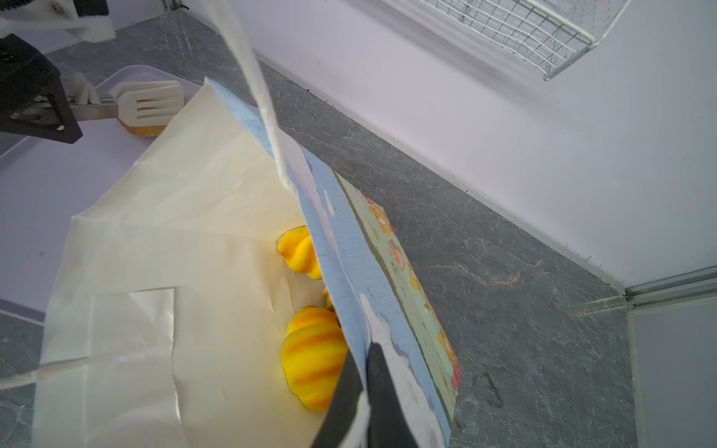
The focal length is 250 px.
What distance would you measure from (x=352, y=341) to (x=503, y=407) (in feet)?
1.261

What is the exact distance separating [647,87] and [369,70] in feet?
1.323

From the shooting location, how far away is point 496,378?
0.357m

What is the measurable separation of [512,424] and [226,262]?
41.0cm

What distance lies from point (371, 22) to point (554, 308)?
0.558 metres

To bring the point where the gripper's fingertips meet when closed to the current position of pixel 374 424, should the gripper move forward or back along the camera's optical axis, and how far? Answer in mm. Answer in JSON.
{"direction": "back", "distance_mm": 35}

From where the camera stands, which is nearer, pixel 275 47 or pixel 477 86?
pixel 477 86

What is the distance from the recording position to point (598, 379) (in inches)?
15.49

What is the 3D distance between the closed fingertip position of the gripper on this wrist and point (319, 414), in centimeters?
18.0

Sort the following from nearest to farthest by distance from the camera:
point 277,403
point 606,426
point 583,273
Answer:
1. point 277,403
2. point 606,426
3. point 583,273

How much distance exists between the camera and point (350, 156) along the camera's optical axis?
481mm

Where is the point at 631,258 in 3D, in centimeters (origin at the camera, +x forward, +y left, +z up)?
(48.3, -51.8, -7.9)

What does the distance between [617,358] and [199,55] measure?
3.063 feet

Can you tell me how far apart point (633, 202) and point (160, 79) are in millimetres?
847

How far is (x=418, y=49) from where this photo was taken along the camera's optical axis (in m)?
0.421

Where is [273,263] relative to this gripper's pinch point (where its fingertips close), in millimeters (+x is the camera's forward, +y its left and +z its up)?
(193, 101, -1)

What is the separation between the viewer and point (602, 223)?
0.462 meters

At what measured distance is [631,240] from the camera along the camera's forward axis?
459 millimetres

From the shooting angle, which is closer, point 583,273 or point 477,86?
point 477,86

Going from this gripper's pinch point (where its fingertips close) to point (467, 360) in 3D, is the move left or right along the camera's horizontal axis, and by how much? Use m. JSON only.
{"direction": "right", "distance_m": 0.151}

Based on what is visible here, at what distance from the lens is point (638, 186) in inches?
15.71

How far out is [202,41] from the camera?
1.755 ft

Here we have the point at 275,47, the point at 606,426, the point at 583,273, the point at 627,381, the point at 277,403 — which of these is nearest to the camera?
the point at 277,403

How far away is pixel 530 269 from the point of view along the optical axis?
0.460m

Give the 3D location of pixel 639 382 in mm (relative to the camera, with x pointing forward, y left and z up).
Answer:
(407, -449, -256)

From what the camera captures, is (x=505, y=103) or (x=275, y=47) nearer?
(x=505, y=103)

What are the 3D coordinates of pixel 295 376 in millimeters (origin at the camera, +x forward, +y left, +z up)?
(218, 58, -131)
